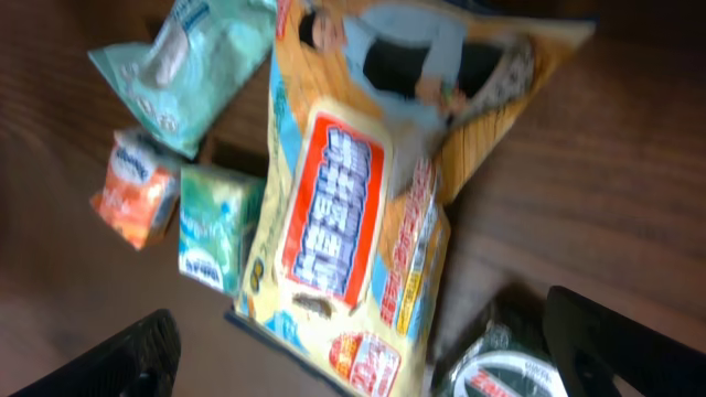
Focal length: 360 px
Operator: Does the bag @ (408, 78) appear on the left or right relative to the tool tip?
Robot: right
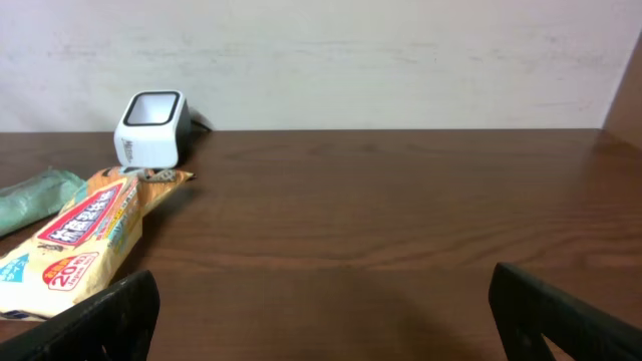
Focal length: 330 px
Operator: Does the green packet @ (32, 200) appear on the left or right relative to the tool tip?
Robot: left
